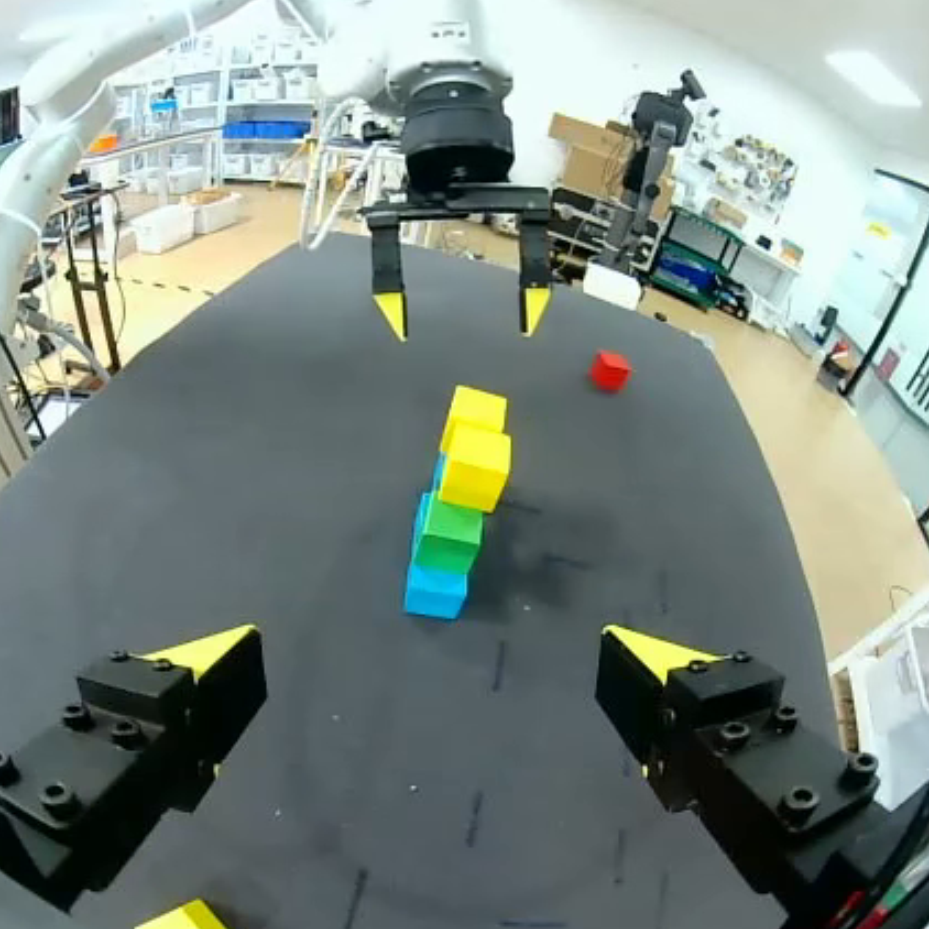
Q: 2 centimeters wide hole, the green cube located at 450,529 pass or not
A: no
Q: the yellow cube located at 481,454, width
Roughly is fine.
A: Edge to edge, the yellow cube located at 481,454 spans 3 centimeters.
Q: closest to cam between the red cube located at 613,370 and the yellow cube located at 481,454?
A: Between the red cube located at 613,370 and the yellow cube located at 481,454, the one that comes first in depth is the yellow cube.
